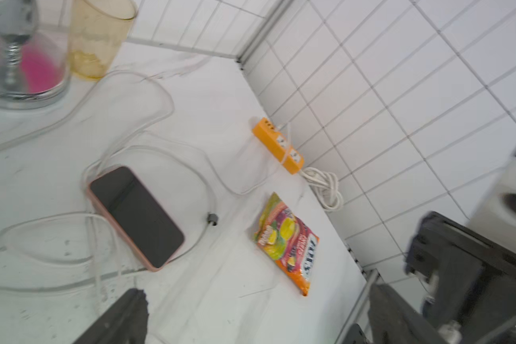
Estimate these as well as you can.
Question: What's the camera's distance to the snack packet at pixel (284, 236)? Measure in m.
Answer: about 0.524 meters

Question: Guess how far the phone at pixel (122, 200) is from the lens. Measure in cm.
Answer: about 37.9 centimeters

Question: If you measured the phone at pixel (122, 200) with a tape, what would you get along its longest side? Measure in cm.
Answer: about 14.8 centimeters

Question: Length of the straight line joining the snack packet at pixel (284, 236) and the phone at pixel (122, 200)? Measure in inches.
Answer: about 12.0 inches

